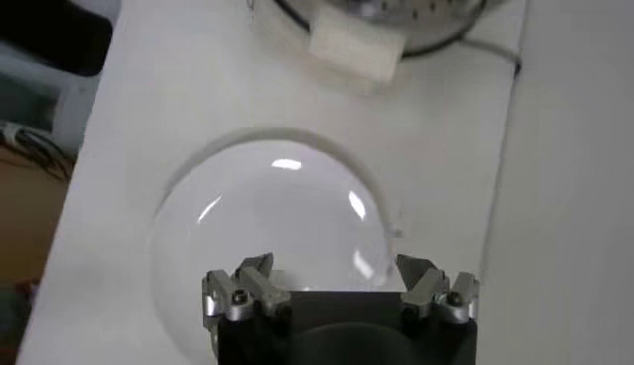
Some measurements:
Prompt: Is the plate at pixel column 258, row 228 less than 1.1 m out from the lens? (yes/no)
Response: yes

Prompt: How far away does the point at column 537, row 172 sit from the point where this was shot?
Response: 0.458 m

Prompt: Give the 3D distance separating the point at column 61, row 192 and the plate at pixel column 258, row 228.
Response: 0.976 m

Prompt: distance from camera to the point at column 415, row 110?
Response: 0.497 m

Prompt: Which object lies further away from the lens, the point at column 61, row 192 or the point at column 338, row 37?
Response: the point at column 61, row 192

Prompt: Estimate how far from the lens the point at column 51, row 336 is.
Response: 0.398 m

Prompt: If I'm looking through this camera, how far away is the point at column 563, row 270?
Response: 0.387 m

